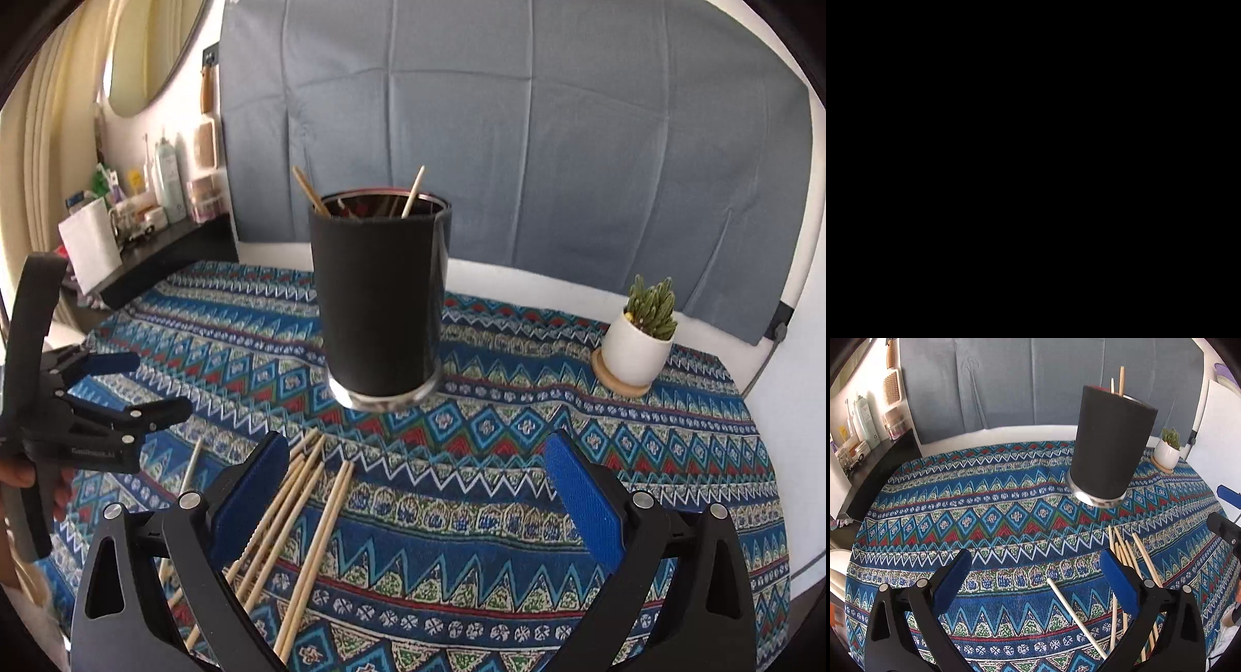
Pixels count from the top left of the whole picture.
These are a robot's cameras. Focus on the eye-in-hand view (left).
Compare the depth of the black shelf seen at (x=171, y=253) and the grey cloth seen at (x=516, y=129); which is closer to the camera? The grey cloth.
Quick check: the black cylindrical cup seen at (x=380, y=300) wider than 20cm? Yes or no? No.
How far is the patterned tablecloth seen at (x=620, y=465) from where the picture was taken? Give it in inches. 8.6in.
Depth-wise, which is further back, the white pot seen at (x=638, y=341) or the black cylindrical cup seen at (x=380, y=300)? The white pot.
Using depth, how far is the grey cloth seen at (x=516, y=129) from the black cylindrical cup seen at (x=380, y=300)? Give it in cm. 34.3cm.
